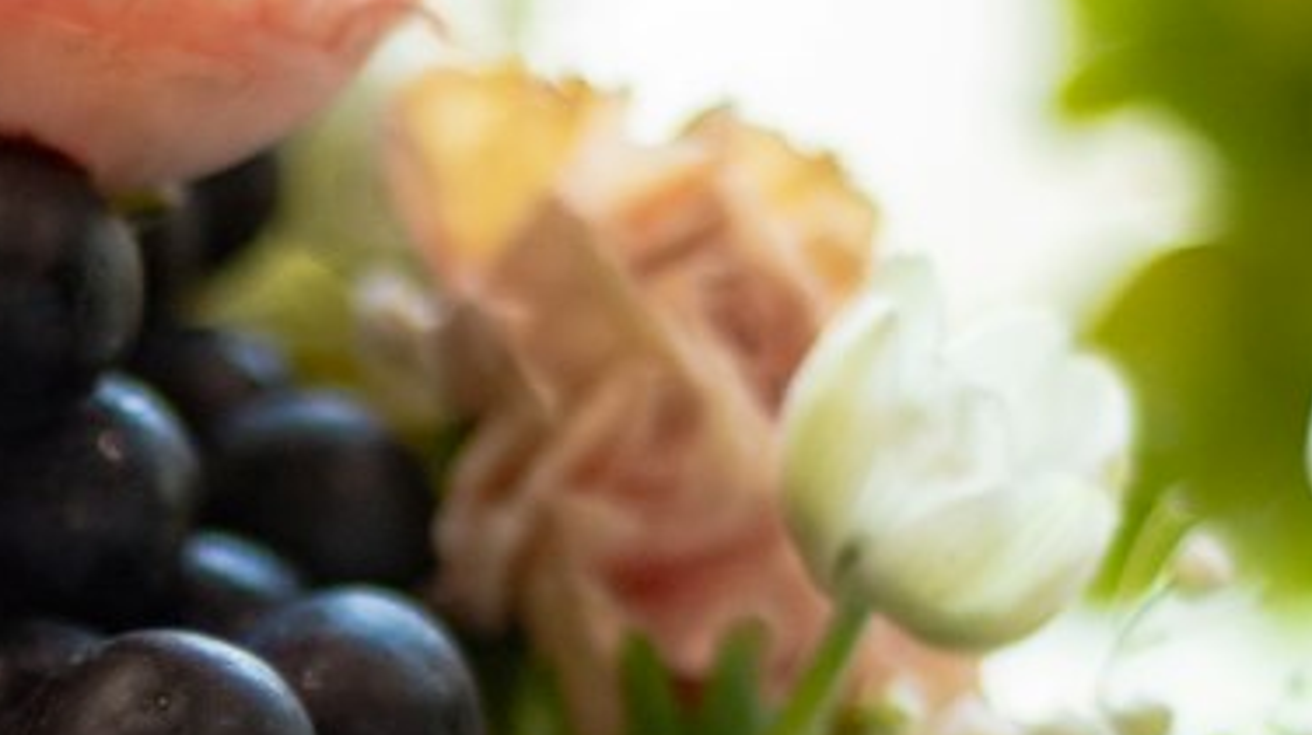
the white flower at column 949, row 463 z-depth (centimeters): 52.6
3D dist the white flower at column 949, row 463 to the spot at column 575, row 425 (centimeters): 2.7
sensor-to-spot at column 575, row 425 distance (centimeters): 53.4
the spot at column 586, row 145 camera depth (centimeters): 54.2
